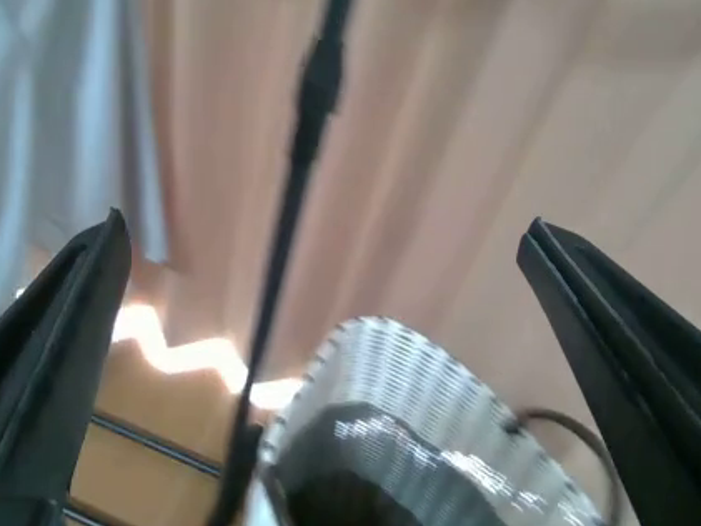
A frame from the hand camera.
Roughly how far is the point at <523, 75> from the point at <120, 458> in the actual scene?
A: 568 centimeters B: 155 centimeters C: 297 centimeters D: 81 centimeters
D
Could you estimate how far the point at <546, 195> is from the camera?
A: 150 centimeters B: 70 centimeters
B
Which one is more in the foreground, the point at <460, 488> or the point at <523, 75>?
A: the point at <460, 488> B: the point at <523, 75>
B
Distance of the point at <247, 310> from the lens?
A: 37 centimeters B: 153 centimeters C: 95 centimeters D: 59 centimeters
C
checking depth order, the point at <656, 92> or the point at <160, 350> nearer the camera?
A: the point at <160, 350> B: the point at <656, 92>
B
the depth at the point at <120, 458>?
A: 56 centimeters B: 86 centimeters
B
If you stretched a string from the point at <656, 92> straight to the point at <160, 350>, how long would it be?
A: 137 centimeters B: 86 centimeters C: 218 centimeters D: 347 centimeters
B
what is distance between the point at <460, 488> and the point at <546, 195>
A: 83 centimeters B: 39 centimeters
B
